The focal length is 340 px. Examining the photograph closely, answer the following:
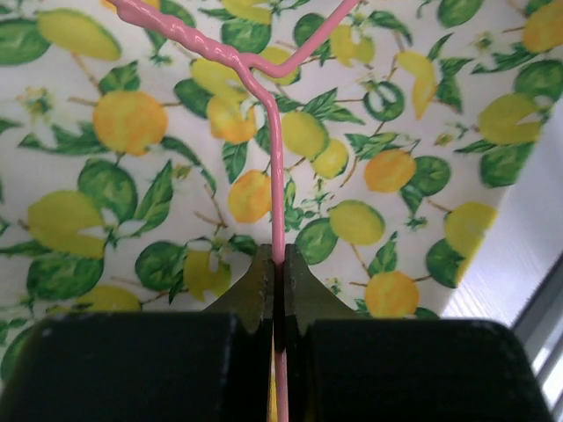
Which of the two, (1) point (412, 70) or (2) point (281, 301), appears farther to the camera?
(1) point (412, 70)

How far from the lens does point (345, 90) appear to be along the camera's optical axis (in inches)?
6.56

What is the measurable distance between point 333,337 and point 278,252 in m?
0.094

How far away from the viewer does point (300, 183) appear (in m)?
0.156

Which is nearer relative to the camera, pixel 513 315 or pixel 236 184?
pixel 236 184

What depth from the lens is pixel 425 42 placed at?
0.571 ft

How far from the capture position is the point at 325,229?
160mm

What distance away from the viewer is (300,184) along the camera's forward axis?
0.156 metres

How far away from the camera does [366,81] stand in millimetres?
169

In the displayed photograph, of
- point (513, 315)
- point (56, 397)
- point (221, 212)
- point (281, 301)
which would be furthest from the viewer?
point (513, 315)

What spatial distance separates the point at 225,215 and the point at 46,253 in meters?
0.064

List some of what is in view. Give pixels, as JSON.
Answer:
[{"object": "hanger", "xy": [274, 176]}]

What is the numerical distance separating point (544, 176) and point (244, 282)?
0.237 meters

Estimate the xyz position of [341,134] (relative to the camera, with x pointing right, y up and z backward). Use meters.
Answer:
(0.029, 0.035, -0.165)

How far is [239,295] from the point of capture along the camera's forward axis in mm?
91

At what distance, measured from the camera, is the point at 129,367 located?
32mm

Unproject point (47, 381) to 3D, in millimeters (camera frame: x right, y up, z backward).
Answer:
(-22, -16, -31)

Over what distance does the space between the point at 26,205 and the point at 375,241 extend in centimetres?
14.0
